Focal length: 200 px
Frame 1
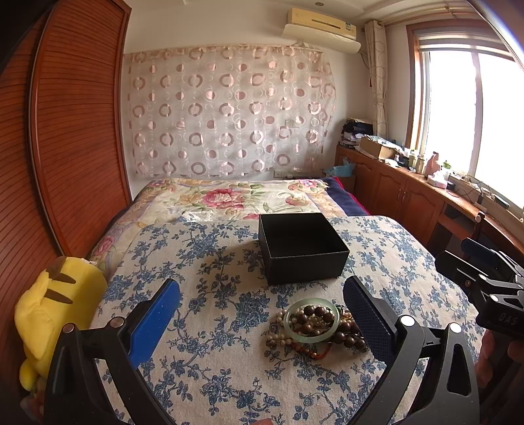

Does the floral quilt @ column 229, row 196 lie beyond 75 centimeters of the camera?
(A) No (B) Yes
B

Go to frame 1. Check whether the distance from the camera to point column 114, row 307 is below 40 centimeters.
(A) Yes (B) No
A

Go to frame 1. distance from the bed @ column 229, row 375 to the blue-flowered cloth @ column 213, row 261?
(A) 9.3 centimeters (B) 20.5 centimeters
B

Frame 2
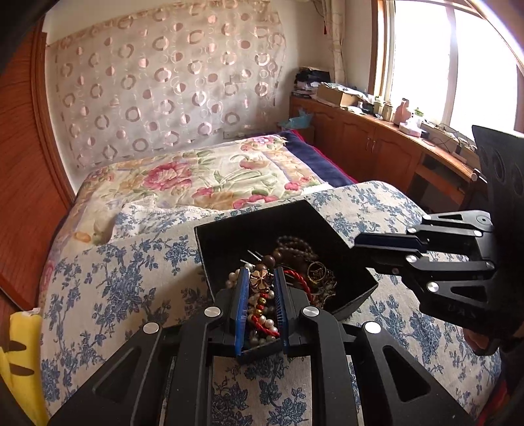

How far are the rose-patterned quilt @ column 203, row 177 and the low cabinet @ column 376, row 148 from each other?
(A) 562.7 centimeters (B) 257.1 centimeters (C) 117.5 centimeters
C

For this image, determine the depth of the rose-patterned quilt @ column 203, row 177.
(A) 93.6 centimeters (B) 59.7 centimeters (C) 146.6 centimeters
A

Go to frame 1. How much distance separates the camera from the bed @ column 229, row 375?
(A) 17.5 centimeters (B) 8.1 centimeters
A

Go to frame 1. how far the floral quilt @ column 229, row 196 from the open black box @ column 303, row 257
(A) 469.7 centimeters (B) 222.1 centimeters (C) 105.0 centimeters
C

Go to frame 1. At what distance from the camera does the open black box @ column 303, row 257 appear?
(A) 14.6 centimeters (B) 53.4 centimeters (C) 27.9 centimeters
C

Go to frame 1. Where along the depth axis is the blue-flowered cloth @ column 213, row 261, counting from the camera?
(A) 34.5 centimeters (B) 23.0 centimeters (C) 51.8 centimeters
A

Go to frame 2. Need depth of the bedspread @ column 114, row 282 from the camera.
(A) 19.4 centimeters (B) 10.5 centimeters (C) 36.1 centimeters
A

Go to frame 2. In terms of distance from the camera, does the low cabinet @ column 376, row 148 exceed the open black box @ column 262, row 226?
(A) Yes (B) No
A

